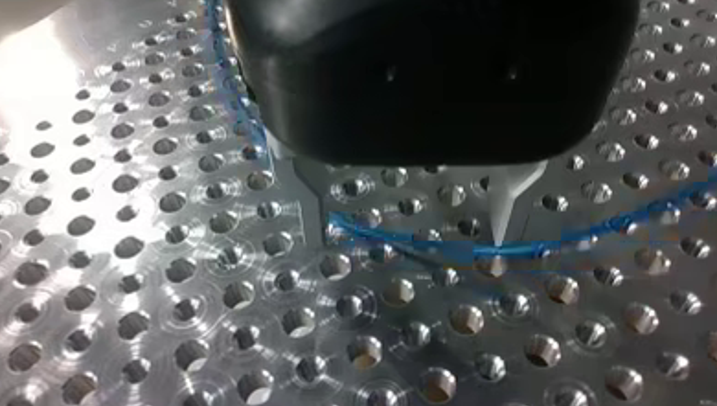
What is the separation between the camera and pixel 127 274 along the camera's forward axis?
165 mm

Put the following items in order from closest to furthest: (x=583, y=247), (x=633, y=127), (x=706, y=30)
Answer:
1. (x=583, y=247)
2. (x=633, y=127)
3. (x=706, y=30)

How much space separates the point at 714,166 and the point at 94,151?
0.688ft

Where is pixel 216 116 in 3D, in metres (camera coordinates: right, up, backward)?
(-0.053, 0.032, -0.210)

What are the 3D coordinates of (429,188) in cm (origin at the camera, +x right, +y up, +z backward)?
(2.3, 0.5, -18.0)

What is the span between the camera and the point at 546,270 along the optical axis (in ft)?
0.51

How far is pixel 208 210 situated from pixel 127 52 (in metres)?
0.10

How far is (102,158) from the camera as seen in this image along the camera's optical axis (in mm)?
199

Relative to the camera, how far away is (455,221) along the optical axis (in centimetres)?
17.0

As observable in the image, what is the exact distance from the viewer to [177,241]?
0.565ft

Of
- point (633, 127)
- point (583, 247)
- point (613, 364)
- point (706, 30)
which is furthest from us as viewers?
point (706, 30)

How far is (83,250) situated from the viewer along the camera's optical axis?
6.77 inches

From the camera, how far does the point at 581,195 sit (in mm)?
173

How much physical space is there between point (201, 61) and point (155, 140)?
0.158ft

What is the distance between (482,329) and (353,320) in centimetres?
3.4

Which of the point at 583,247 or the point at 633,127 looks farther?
the point at 633,127

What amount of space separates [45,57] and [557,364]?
236 mm

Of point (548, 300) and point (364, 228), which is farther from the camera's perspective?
point (364, 228)

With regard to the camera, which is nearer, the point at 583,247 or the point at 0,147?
the point at 583,247

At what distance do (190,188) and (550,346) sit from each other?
0.399 ft

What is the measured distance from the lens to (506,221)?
0.15 metres

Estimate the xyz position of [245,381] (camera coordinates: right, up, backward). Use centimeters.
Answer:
(-2.8, -4.5, -14.1)

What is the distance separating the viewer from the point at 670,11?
0.24m
